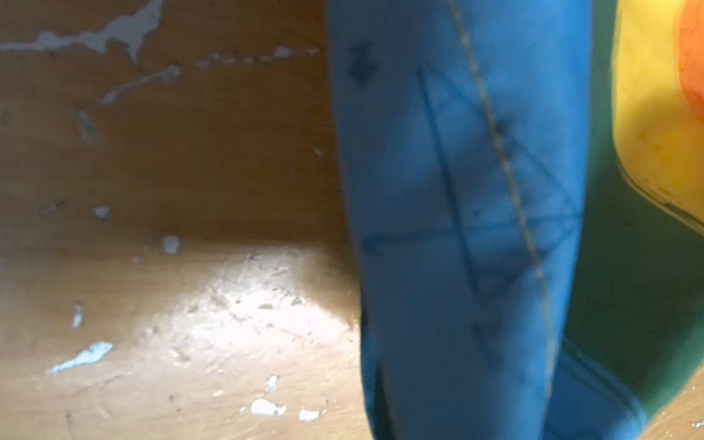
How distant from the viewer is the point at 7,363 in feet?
0.39

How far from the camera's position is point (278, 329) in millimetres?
139

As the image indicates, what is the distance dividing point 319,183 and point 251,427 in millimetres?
74

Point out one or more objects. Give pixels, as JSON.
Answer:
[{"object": "blue hem", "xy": [462, 159]}]

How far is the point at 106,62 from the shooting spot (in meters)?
0.11

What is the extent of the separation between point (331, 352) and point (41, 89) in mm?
95

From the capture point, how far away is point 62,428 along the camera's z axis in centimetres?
12.7

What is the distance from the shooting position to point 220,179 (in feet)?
0.40

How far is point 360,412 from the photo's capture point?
161mm

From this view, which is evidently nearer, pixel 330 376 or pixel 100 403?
pixel 100 403

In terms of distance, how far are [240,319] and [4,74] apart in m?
0.07

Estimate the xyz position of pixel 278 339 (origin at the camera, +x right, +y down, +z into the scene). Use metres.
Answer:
(-0.020, 0.034, 0.140)

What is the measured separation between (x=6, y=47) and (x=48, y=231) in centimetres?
3.5

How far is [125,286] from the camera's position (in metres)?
0.12

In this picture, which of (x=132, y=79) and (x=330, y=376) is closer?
(x=132, y=79)

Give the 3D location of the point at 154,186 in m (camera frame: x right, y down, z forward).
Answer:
(-0.044, -0.007, 0.117)

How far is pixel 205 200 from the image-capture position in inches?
4.78
